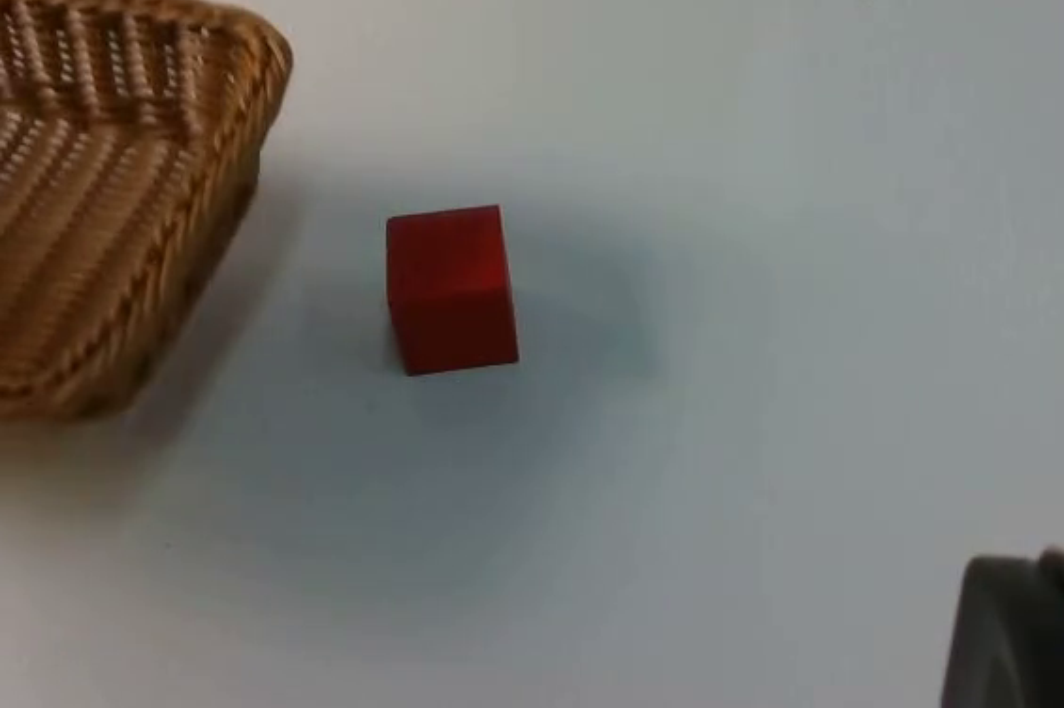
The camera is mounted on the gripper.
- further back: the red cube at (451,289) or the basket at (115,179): The basket
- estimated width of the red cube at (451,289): 49 millimeters
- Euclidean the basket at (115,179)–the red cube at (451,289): 209 millimeters
